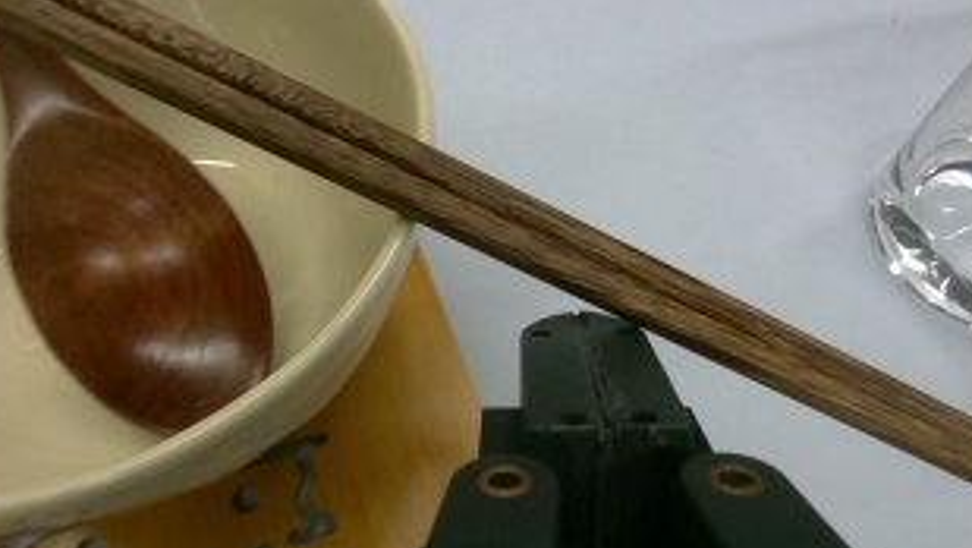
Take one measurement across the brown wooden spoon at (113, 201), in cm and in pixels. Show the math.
Real span ≈ 3.8 cm
Opposite edges: (12, 270), (182, 156)
Apparent span = √((182 - 12)² + (270 - 156)²) = 205 px
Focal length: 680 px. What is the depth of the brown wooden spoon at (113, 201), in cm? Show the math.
Depth = focal length · real span / apparent span = 680 · 3.8 / 205 = 12.6 cm
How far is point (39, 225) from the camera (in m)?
0.127
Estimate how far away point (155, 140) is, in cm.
13.4
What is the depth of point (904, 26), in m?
0.242
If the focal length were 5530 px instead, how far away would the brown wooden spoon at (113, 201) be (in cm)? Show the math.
Depth = focal length · real span / apparent span = 5530 · 3.8 / 205 = 102.5 cm
